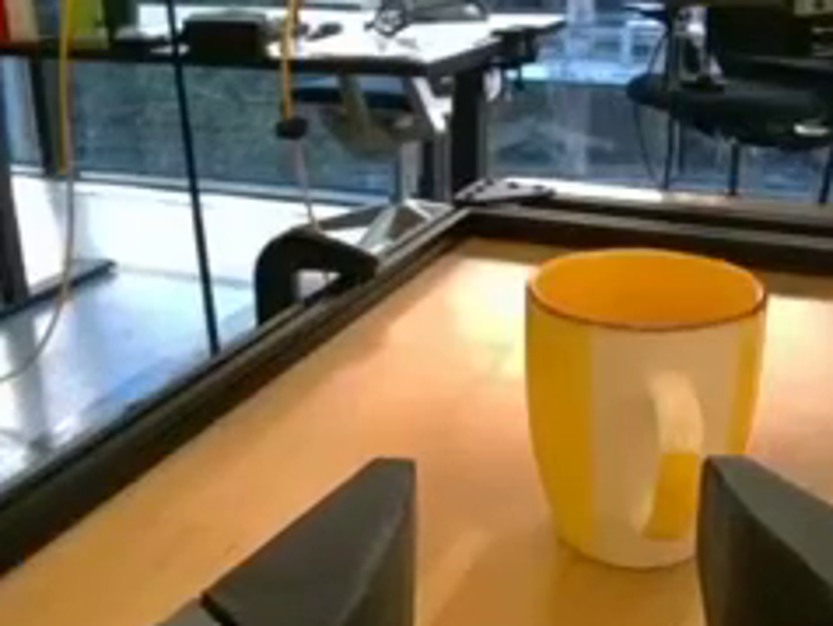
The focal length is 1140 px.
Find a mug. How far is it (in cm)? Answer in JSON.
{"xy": [600, 365], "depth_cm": 38.3}
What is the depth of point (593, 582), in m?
0.419
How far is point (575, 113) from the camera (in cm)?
324.6
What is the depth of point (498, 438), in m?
0.528
